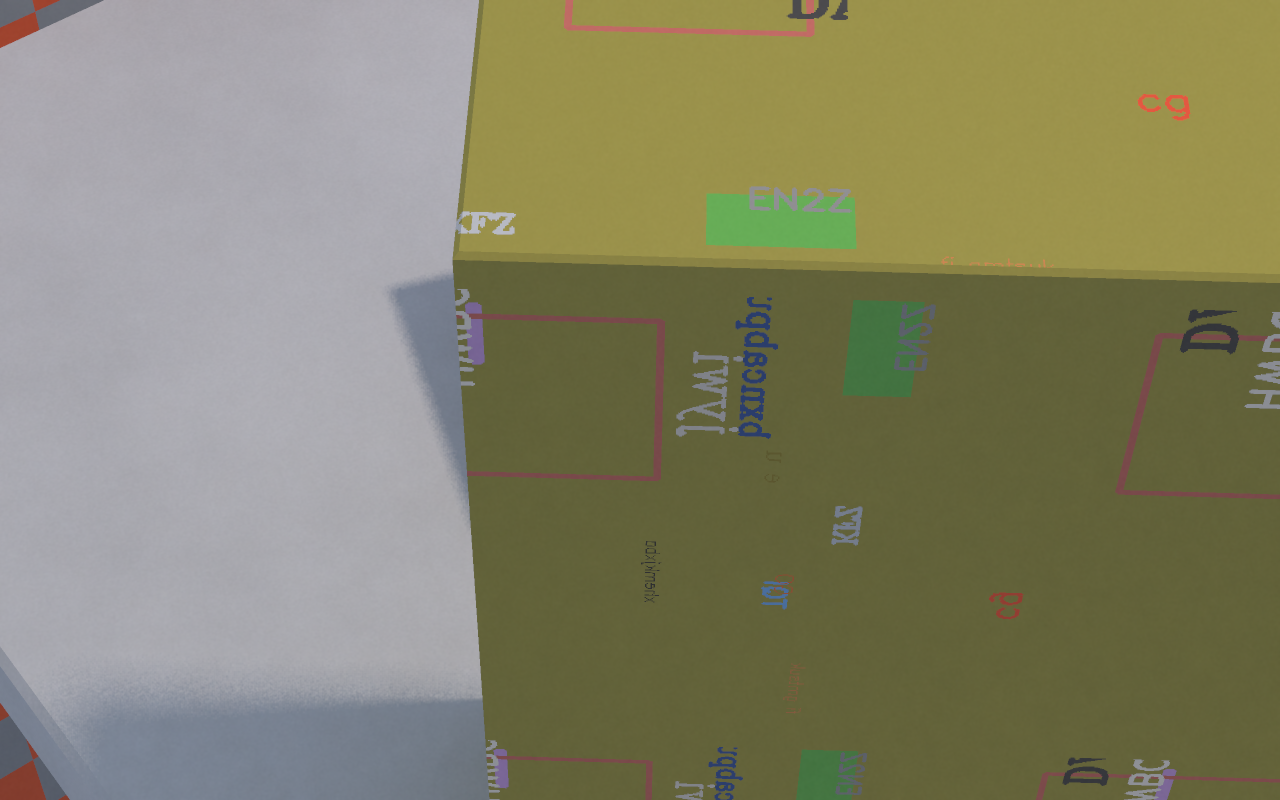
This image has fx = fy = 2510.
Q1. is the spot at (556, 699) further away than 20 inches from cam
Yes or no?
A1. No

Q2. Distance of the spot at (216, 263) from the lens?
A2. 22.9 inches

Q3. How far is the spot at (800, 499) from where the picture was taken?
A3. 13.9 inches

